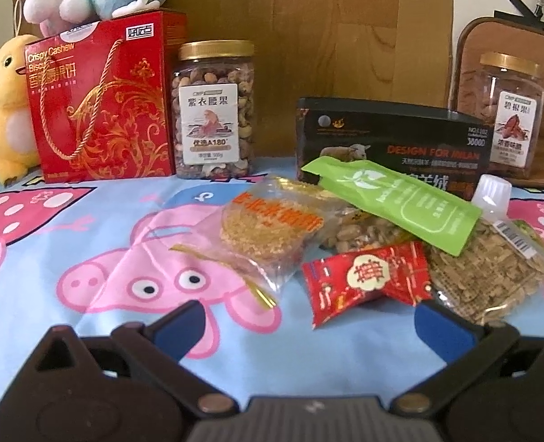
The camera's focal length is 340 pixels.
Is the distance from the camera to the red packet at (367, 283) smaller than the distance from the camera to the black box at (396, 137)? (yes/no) yes
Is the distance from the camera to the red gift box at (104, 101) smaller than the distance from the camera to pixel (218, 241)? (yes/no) no
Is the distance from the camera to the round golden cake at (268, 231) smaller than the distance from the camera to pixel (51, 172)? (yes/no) yes
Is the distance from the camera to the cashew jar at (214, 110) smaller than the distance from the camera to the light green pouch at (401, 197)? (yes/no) no
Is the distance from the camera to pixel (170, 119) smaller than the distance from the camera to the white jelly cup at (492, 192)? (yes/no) no
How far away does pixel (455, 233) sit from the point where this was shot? roughly 0.179 m
